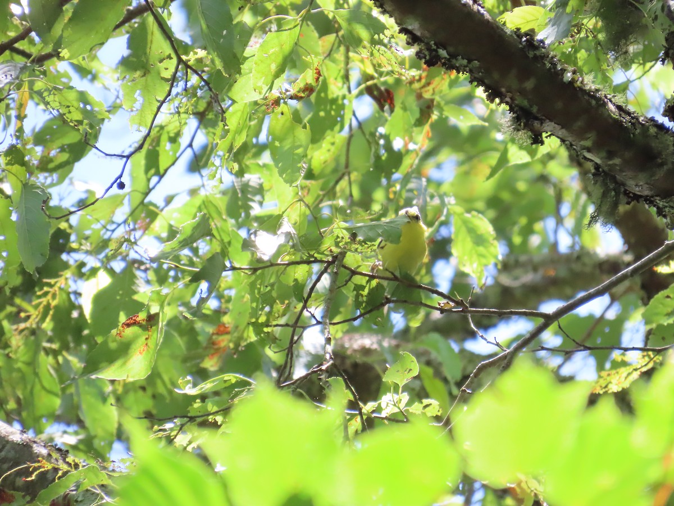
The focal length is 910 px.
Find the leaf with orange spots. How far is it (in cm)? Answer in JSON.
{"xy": [128, 348], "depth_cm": 82.4}
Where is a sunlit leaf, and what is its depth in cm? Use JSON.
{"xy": [32, 227], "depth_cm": 81.9}
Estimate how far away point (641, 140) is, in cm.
79.2
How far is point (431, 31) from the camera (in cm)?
74.7
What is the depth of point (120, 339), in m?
0.824
